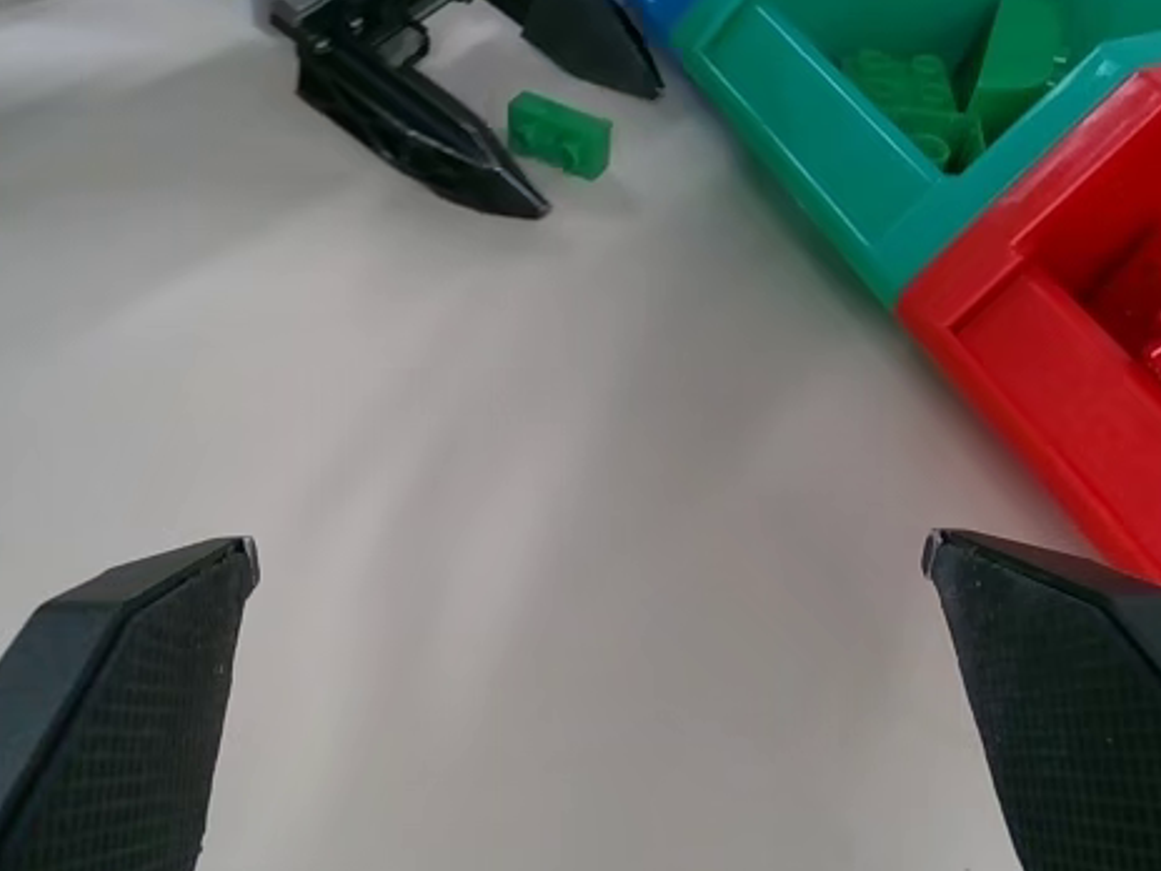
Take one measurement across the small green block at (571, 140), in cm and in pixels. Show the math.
Actual span ~ 3.2 cm
Opposite edges: (509, 118), (608, 153)
Span in pixels = sqrt((608 - 509)**2 + (153 - 118)**2) = 105 px
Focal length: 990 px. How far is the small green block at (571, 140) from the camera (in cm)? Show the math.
Distance from the camera = focal length * actual span / span in pixels = 990 * 3.2 / 105 = 30.2 cm
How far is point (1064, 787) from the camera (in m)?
0.078
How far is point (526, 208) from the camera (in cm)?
28.0
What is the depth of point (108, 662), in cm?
6.9
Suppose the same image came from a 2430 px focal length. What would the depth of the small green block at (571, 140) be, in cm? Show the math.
Distance from the camera = focal length * actual span / span in pixels = 2430 * 3.2 / 105 = 74.1 cm
